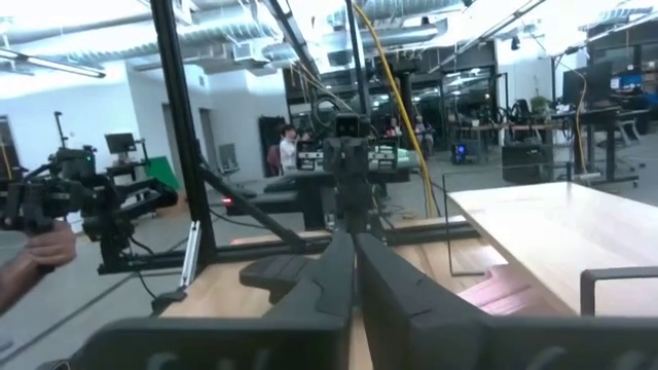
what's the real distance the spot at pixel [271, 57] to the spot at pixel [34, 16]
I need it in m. 3.11 meters
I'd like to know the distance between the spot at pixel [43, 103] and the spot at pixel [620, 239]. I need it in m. 6.70 meters
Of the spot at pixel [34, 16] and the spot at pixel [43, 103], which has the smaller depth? the spot at pixel [34, 16]
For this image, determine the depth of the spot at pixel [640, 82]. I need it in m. 4.42 meters
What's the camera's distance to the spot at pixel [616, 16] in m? 4.43 meters
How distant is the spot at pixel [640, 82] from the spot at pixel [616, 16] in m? 0.93 meters
